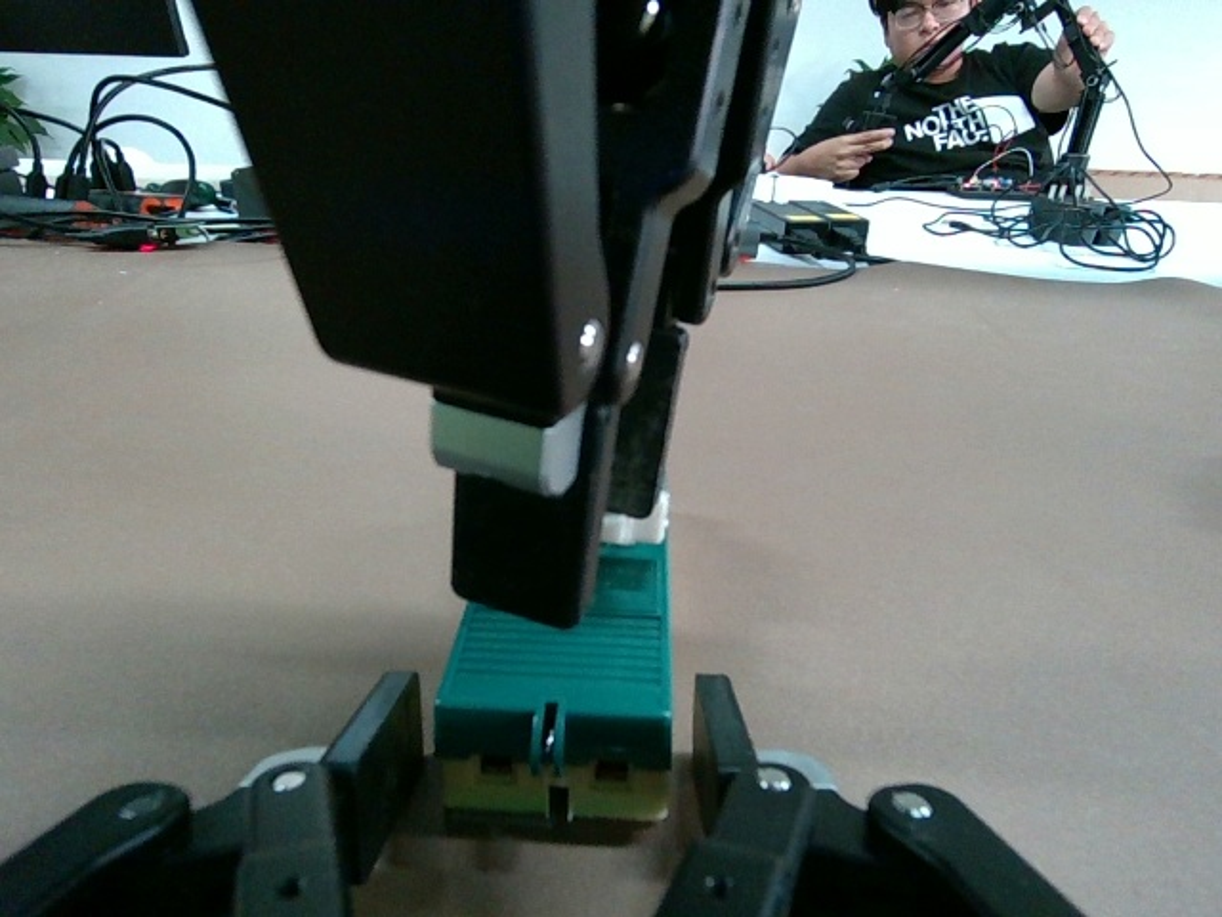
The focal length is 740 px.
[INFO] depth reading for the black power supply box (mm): 694
